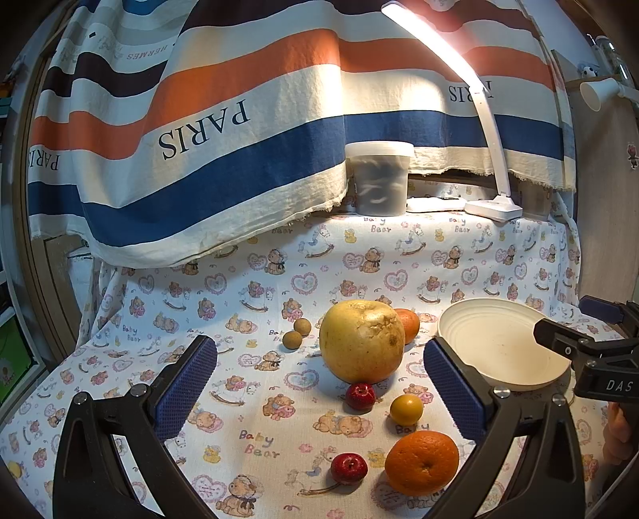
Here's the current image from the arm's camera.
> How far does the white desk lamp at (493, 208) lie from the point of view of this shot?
31 cm.
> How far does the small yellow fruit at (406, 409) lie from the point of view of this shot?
16 cm.
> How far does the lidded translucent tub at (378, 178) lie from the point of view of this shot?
32 cm.
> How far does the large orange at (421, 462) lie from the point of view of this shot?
10 cm.
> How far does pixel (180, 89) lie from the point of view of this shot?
21 cm.
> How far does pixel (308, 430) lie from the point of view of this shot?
17 cm.
